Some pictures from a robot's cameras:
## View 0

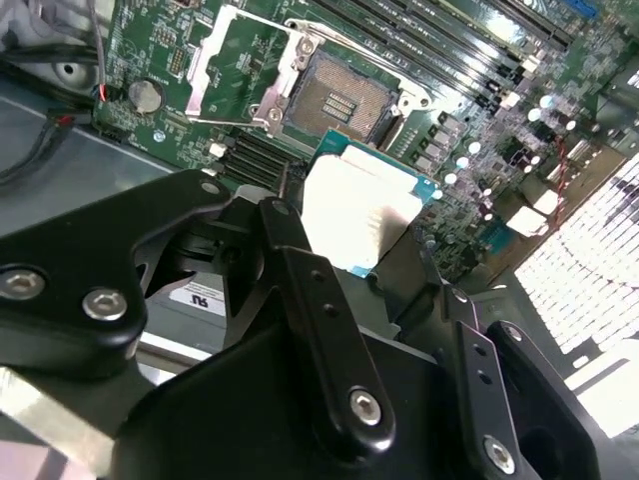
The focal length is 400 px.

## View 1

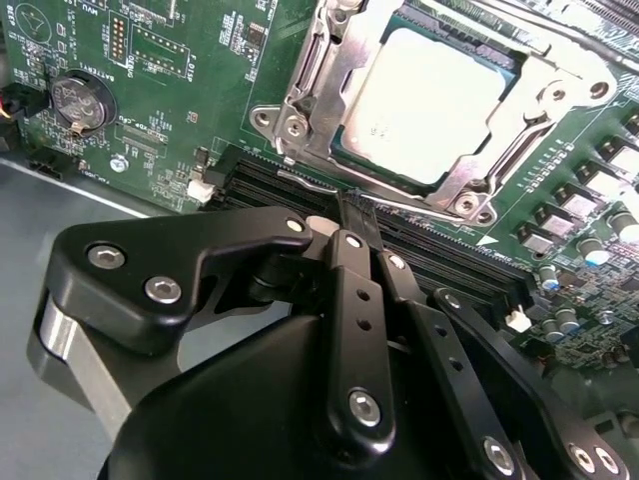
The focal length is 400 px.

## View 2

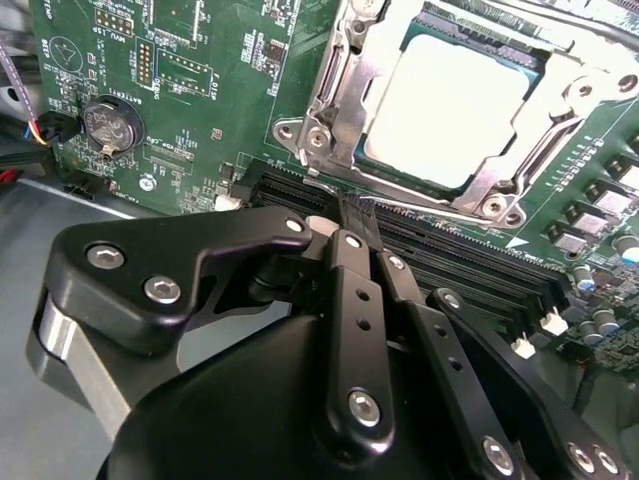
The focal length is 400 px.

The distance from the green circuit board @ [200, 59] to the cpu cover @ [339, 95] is 5.1 cm.
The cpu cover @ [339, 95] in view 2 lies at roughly 12.9 cm from the camera.
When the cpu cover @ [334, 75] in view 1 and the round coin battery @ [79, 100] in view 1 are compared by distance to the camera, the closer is the cpu cover.
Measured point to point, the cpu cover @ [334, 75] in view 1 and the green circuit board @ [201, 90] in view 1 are 5.1 cm apart.
